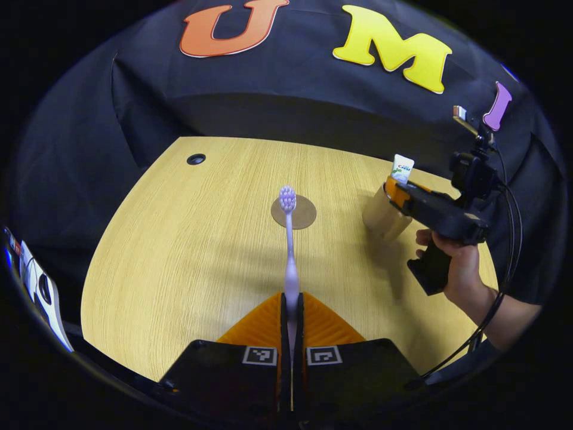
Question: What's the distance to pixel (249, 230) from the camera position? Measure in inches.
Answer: 13.5 in

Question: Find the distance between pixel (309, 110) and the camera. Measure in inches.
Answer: 17.8 in

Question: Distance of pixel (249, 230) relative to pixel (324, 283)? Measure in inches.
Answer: 6.7 in

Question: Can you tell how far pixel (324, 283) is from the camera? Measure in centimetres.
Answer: 28.4 cm

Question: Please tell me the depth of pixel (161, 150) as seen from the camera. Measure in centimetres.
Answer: 55.8 cm

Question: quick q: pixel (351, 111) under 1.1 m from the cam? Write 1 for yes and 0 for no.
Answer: 1

